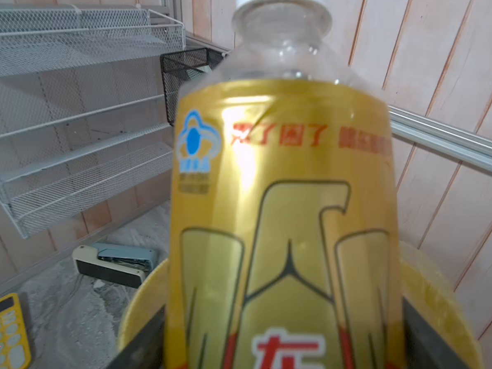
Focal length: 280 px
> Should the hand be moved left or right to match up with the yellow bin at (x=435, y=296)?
Right
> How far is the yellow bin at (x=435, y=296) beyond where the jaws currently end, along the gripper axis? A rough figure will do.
4 in
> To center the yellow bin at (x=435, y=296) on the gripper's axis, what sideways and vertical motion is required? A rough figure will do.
6 in right, then 6 in down
